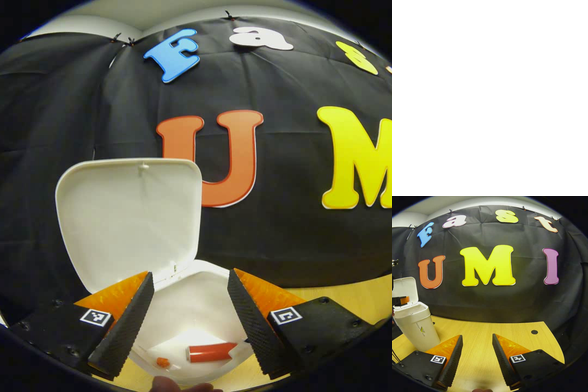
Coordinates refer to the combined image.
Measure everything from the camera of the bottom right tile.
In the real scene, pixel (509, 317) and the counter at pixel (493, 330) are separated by 166 mm, point to point.
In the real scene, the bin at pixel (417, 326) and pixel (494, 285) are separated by 502 mm, point to point.
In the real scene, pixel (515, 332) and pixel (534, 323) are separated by 212 mm, point to point.
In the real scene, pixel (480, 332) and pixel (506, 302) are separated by 302 mm, point to point.
